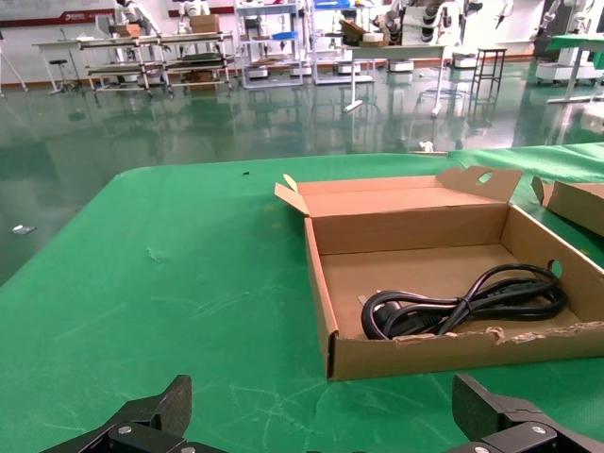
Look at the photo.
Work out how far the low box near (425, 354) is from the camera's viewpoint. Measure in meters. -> 0.28
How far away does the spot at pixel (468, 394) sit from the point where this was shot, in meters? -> 0.13
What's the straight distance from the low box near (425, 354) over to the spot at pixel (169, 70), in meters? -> 5.09
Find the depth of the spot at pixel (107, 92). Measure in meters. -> 4.87
